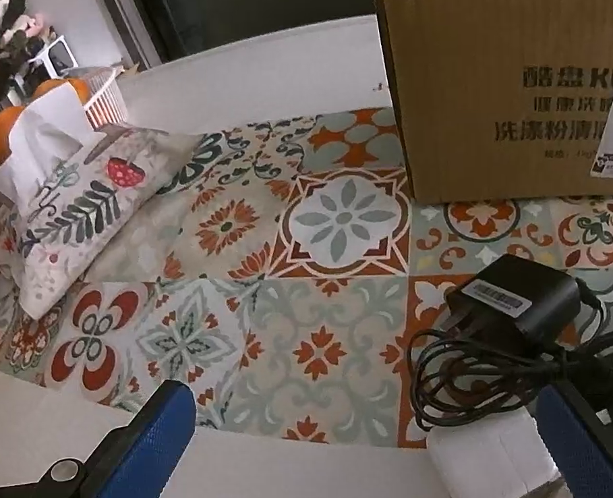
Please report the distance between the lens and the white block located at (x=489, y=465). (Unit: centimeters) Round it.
Approximately 13 centimeters

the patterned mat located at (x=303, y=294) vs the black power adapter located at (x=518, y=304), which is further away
The patterned mat

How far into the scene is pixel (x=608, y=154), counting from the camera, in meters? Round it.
Approximately 0.19 meters

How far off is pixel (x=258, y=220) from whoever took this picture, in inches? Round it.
Approximately 12 inches

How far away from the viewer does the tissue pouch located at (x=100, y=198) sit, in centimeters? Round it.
Approximately 33 centimeters

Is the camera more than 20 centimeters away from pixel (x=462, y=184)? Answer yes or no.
Yes

